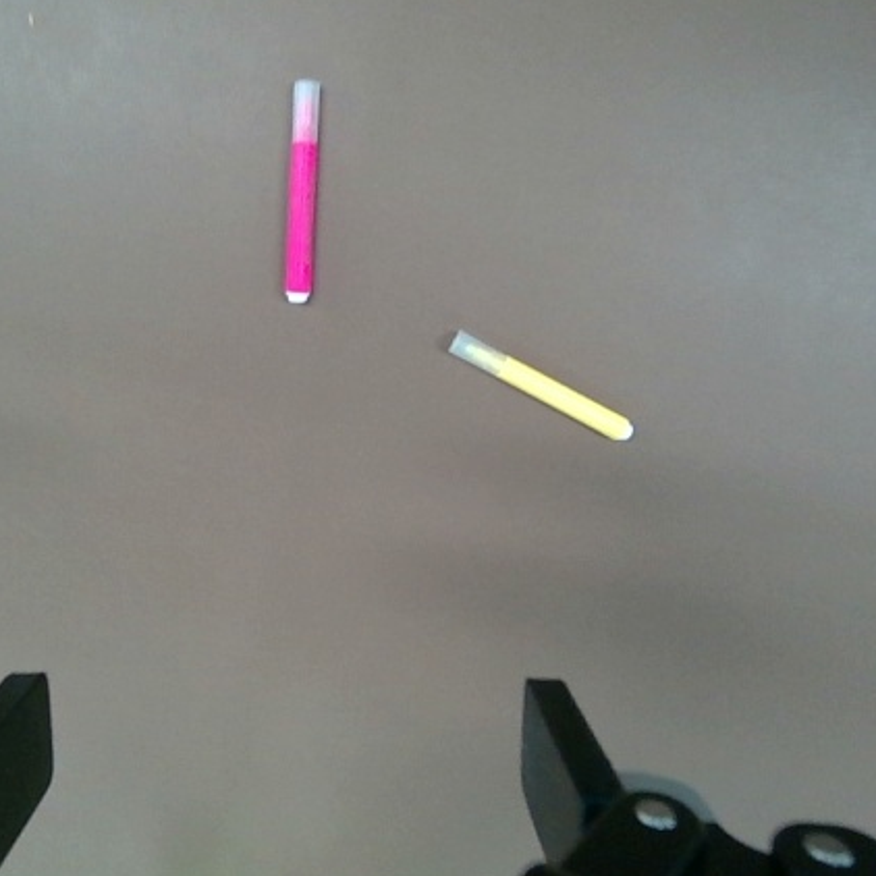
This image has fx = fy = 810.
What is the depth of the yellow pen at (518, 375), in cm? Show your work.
Actual size ≈ 13.4 cm
Edge pixels: (452, 340), (630, 435)
Size in the image = sqrt((630 - 452)^2 + (435 - 340)^2) = 202 px
Distance from the camera = focal length * actual size / size in the image = 810 * 13.4 / 202 = 53.7 cm
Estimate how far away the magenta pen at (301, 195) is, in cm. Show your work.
Actual size ≈ 13.4 cm
Edge pixels: (298, 302), (305, 80)
Size in the image = sqrt((305 - 298)^2 + (302 - 80)^2) = 222 px
Distance from the camera = focal length * actual size / size in the image = 810 * 13.4 / 222 = 48.9 cm
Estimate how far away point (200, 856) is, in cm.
60.9
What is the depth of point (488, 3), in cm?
47.7
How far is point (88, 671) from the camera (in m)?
0.575
